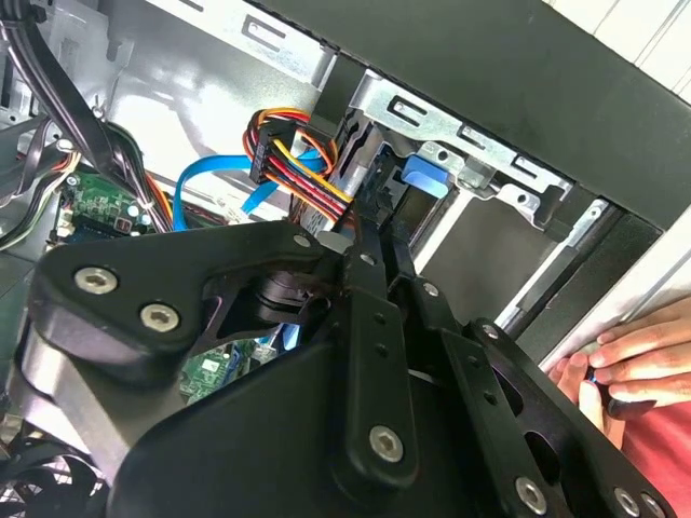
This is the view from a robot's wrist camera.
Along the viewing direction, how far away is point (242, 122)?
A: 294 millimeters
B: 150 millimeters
A

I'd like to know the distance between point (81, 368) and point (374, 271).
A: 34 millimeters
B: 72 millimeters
B

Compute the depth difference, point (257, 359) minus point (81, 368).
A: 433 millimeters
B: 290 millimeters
B

